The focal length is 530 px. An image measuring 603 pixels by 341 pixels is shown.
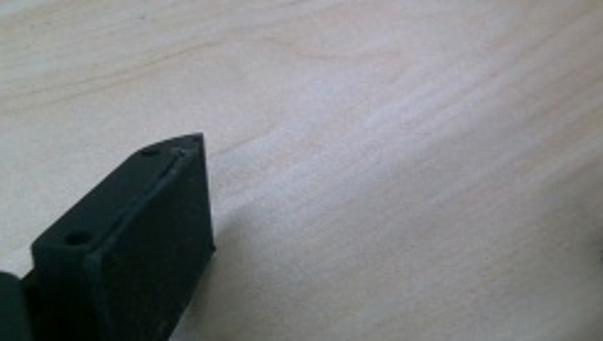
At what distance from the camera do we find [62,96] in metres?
0.125

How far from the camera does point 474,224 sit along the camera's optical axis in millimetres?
100

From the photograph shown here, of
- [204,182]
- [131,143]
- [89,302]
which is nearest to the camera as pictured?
[89,302]

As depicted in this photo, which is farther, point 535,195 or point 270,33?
point 270,33

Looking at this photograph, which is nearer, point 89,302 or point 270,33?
point 89,302

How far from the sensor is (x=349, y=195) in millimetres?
106

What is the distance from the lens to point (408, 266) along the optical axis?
9.8 centimetres

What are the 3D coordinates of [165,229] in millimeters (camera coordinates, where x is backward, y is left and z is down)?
(-77, 19, 8)

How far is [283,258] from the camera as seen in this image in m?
0.102

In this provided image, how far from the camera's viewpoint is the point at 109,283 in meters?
0.065

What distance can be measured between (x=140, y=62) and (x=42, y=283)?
0.238 feet

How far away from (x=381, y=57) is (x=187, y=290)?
0.065 metres

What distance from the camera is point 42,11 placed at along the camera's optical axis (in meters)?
0.138

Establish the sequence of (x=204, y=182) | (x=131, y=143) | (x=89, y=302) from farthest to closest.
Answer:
(x=131, y=143) > (x=204, y=182) > (x=89, y=302)

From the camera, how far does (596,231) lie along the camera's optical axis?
0.096 m

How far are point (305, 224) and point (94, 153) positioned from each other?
4.8 centimetres

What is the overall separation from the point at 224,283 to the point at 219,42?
0.057m

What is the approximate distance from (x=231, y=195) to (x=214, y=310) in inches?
0.88

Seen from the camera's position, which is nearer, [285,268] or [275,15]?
[285,268]

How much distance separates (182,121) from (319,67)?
0.032 meters

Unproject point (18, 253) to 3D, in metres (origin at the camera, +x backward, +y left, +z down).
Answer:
(-0.109, 0.053, 0.016)

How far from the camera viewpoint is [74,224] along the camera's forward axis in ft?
0.224

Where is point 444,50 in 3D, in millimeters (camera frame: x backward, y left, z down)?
(-118, -33, -28)
